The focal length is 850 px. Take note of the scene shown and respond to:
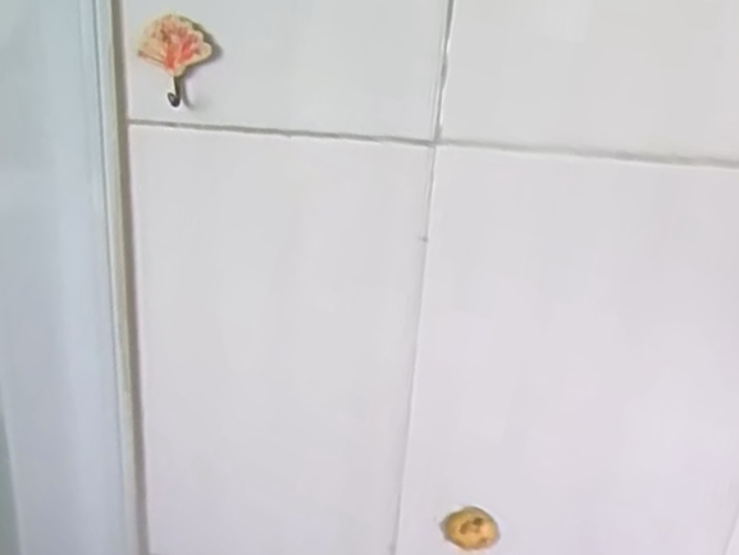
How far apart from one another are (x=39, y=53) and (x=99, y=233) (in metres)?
0.141

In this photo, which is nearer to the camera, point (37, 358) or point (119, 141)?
point (119, 141)

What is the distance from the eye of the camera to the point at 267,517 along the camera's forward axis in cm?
76.0

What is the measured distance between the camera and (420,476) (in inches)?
27.51

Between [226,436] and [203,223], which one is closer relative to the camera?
[203,223]

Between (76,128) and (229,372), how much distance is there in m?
0.233

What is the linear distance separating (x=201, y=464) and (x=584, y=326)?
34.6cm

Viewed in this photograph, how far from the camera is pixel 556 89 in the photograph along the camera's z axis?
577 millimetres

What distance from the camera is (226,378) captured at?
2.298 feet

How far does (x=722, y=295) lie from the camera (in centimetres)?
61.4

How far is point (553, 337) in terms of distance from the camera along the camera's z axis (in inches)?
25.49

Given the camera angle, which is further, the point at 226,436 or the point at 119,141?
the point at 226,436

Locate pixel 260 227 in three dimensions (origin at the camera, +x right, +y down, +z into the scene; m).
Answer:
(-0.084, -0.038, 0.645)

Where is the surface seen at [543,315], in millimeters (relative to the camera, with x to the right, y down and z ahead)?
(126, 28, 639)

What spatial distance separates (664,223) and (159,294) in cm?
37.3

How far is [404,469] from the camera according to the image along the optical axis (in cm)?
69.9

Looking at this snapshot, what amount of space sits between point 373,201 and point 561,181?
13.0 centimetres

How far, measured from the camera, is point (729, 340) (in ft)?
2.059

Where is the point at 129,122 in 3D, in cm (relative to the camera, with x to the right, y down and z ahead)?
(-17.1, -11.1, 59.0)

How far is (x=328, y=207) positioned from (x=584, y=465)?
0.289m

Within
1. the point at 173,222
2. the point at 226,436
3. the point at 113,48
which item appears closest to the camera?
the point at 113,48

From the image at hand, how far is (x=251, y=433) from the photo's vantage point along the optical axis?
72.3cm

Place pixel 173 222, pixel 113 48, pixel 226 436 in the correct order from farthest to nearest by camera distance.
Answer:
pixel 226 436 > pixel 173 222 > pixel 113 48
